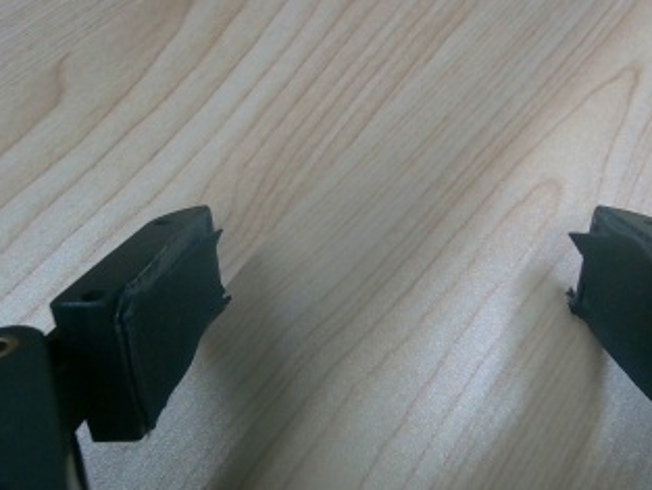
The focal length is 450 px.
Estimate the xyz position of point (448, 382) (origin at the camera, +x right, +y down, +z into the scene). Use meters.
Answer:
(0.027, 0.030, 0.097)

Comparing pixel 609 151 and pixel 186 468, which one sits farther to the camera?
pixel 609 151

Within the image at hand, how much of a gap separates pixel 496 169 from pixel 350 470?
81 mm

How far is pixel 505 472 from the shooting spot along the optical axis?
0.089 m

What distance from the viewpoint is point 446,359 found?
3.89 inches

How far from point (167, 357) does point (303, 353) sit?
0.034m

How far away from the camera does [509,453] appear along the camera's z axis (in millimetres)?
91

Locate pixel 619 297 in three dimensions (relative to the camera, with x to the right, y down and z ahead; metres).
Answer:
(0.054, 0.010, 0.078)

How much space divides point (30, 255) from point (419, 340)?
95 mm

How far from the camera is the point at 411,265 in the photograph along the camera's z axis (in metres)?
0.108

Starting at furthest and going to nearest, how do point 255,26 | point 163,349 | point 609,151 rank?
point 255,26 → point 609,151 → point 163,349

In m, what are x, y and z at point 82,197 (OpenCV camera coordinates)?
(-0.062, -0.012, 0.121)

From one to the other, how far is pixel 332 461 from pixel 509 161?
86 mm

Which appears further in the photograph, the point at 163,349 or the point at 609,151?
the point at 609,151

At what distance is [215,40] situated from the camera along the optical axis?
5.46 inches

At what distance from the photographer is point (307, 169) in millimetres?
120

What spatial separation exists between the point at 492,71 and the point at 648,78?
1.84 inches

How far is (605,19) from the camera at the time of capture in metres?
0.134

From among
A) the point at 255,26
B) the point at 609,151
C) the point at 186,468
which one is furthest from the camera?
the point at 255,26

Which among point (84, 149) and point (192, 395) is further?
point (84, 149)

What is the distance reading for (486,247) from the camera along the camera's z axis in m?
0.108

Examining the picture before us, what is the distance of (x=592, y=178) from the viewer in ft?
0.372

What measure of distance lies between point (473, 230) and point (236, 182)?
62mm
